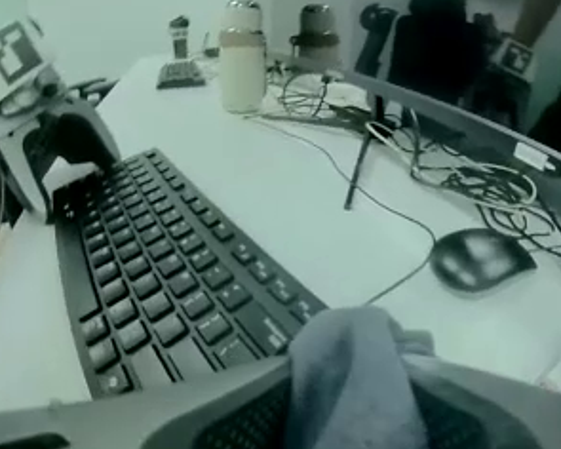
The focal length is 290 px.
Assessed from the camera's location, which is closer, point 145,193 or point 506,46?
point 506,46

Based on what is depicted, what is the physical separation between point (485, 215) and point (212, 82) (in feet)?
2.672

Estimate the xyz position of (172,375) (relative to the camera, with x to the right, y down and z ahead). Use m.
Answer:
(-0.054, 0.072, 0.131)

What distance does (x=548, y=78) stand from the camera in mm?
117

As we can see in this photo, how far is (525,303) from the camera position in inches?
6.70

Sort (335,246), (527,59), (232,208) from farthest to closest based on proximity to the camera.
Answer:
(232,208) → (335,246) → (527,59)

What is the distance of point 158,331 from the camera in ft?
0.494

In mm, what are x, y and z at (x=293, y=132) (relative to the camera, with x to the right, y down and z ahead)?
(19, -155, 470)

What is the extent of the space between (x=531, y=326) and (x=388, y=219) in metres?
0.160

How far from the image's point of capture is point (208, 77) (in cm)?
90.2

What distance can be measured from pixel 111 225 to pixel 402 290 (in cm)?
23.3

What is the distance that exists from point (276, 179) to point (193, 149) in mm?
153

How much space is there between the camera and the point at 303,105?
1.972 feet

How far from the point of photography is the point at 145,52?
192.9 cm

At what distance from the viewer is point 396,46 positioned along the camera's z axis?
0.242m

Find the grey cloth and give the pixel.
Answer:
[348, 379]

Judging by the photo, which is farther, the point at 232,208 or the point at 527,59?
the point at 232,208

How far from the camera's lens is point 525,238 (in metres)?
0.230
